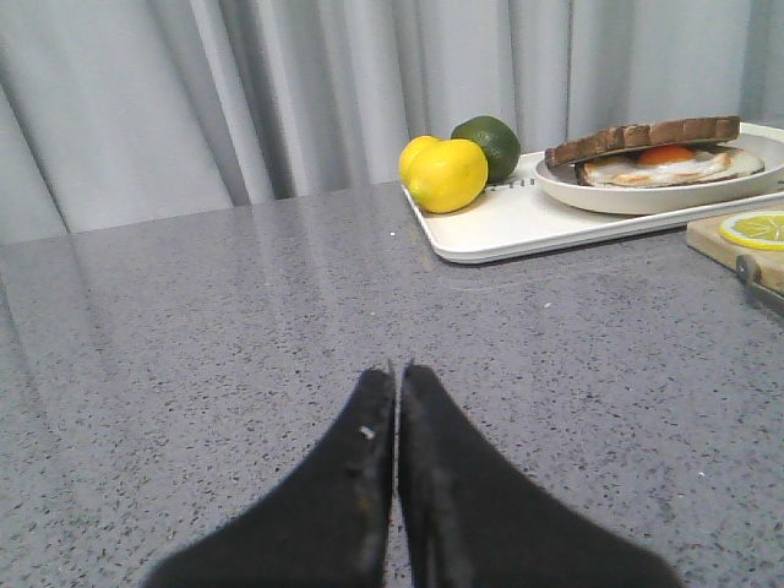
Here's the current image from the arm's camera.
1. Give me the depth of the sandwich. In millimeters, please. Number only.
493
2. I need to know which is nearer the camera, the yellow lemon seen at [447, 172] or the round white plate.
round white plate
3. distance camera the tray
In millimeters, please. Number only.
504
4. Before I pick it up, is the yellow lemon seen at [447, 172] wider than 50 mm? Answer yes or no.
yes
